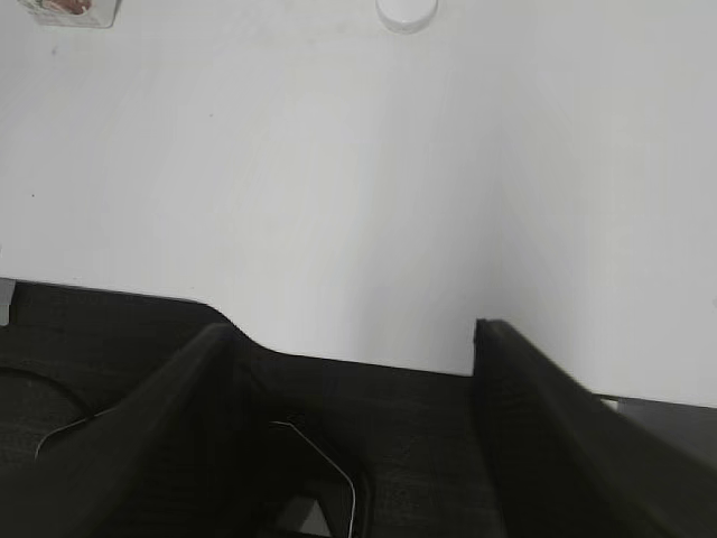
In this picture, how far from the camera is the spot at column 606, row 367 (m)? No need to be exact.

0.29 m

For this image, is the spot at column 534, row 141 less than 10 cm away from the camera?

no

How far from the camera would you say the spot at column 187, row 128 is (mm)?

338 mm

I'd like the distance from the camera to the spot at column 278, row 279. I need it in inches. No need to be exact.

12 in

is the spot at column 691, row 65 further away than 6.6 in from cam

yes

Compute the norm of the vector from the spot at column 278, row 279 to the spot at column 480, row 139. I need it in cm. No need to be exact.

14 cm

